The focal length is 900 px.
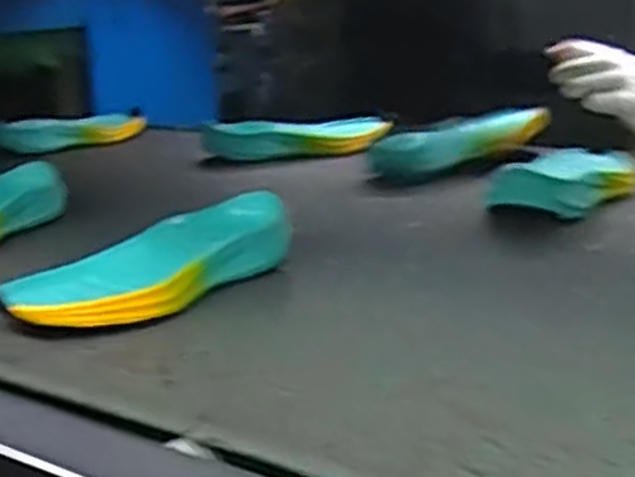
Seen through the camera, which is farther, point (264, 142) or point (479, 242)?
point (264, 142)

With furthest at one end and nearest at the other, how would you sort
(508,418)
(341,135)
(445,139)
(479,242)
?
(341,135)
(445,139)
(479,242)
(508,418)

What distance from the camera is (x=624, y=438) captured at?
39.7cm

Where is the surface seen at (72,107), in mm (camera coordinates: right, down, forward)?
(-406, -216, 1476)

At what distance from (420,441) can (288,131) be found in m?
0.762

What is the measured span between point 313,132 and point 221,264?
1.830ft

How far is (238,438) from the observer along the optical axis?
0.402 metres

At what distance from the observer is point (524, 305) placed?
56.8 centimetres

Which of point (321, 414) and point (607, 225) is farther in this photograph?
point (607, 225)

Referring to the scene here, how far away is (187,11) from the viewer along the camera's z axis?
155.3 centimetres

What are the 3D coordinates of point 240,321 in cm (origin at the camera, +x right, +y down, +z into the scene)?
(-4.7, 5.1, 54.4)

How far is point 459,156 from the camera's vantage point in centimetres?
95.0

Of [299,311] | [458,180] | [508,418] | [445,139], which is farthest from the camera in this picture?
[445,139]

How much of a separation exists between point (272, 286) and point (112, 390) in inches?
7.65

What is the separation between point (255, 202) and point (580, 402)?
1.011ft

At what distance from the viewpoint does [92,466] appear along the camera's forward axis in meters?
0.363

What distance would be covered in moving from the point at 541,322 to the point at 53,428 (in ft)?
0.951

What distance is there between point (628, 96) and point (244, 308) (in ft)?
1.853

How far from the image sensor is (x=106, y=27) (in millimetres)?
1396

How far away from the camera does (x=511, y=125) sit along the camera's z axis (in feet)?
3.244

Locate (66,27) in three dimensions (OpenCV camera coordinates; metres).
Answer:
(-0.370, -0.311, 1.317)

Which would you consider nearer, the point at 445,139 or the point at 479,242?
the point at 479,242

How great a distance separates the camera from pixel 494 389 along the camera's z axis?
44.8 centimetres
